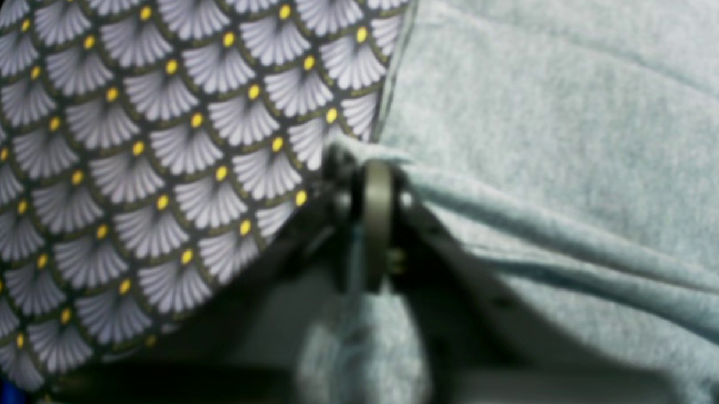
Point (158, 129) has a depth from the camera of 149 mm.
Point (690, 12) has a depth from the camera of 148 mm.
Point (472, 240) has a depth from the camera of 143 mm.
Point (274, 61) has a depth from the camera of 150 mm.
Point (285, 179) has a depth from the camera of 147 mm.
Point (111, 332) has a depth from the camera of 143 mm.
